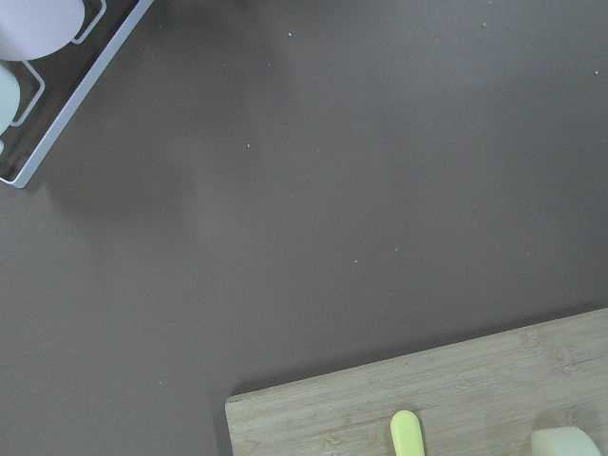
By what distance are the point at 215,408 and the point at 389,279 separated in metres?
0.17

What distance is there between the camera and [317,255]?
0.36m

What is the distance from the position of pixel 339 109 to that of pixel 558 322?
9.89 inches

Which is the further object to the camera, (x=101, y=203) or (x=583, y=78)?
(x=583, y=78)

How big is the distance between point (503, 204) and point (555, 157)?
0.222 feet

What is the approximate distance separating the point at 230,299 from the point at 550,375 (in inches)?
10.19

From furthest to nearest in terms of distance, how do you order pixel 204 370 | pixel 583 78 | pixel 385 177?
1. pixel 583 78
2. pixel 385 177
3. pixel 204 370

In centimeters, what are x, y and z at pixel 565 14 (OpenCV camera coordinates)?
(24.9, -20.6, 41.8)

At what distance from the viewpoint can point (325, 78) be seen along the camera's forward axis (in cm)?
39.2

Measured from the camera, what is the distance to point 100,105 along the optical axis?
0.38 m

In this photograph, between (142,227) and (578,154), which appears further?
(578,154)

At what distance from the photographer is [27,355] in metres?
0.34

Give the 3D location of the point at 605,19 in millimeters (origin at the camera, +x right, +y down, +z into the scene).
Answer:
(288, -202, 419)

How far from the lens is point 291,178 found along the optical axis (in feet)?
1.23

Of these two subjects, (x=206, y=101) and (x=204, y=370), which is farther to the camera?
(x=206, y=101)

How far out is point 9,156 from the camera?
35.8 centimetres

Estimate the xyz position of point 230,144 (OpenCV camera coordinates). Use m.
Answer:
(-0.063, -0.073, 0.377)

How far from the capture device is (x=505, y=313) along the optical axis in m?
0.37

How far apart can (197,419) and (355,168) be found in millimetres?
238

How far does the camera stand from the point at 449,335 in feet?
1.18

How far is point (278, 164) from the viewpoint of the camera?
37.6cm

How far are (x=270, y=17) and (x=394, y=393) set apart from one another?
338mm

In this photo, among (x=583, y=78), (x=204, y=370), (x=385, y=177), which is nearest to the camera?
(x=204, y=370)
